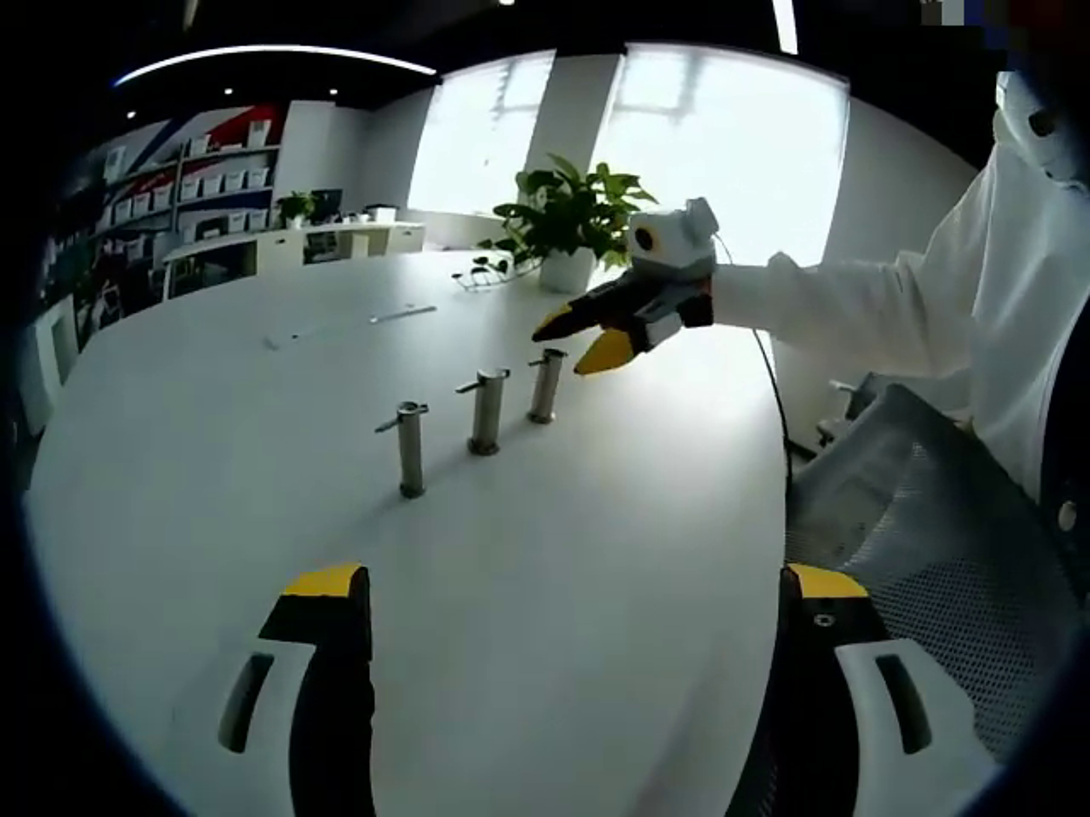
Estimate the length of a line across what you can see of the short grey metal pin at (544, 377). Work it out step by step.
Actual span ≈ 7.0 cm
Opposite edges: (536, 423), (550, 347)
Span in the image = √((550 − 536)² + (423 − 347)²) = 77 px
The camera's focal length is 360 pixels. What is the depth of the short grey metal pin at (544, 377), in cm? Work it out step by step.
Distance = focal length × actual span ÷ span in the image = 360 × 7.0 ÷ 77 = 32.7 cm
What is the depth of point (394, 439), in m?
0.260
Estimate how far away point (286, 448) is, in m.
0.215
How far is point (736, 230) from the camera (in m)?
2.007
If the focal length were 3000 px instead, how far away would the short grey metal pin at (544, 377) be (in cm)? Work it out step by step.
Distance = focal length × actual span ÷ span in the image = 3000 × 7.0 ÷ 77 = 272.7 cm
